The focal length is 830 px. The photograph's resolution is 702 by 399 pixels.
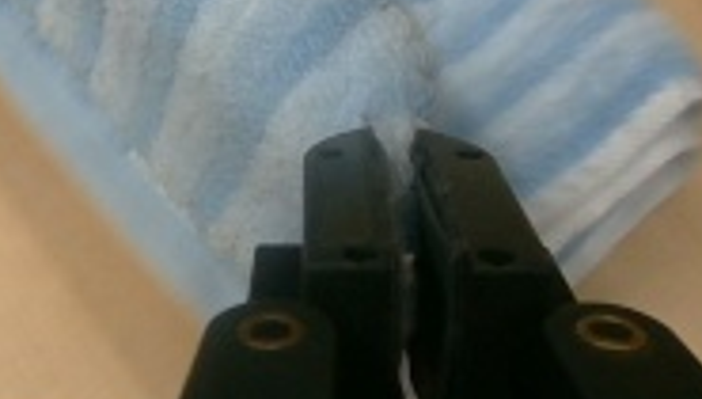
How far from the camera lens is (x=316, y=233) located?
85 millimetres

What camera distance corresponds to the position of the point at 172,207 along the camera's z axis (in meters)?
0.188

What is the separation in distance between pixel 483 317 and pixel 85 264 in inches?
5.33

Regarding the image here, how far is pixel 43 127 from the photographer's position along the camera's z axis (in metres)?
0.199

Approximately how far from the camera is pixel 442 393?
0.083m

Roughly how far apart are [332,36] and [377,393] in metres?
0.064

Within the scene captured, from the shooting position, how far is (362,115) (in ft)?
0.404

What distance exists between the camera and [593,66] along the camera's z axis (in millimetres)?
189

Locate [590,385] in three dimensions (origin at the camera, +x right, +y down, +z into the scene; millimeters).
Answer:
(19, 15, 66)

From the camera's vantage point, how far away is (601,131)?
182 mm

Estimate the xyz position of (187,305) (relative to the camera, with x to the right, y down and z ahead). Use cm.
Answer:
(-3.8, 2.4, 18.9)

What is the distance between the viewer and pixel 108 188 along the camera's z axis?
194 millimetres

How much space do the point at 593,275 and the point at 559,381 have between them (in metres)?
0.134

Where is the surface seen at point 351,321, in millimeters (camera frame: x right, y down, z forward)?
(0, 12, 79)

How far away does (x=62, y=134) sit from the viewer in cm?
19.8
